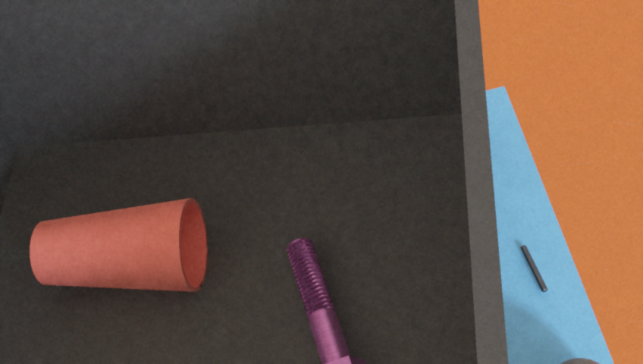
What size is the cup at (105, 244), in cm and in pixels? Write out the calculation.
Actual size ≈ 12.6 cm
Opposite edges: (30, 244), (207, 244)
Apparent size = 207 - 30 = 177 px
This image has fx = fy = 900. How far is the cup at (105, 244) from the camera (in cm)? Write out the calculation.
Distance = focal length * actual size / apparent size = 900 * 12.6 / 177 = 64.1 cm
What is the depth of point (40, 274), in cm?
64.0
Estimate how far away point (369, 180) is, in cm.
68.6
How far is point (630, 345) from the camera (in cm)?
124.1
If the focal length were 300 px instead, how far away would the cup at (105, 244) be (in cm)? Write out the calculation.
Distance = focal length * actual size / apparent size = 300 * 12.6 / 177 = 21.4 cm
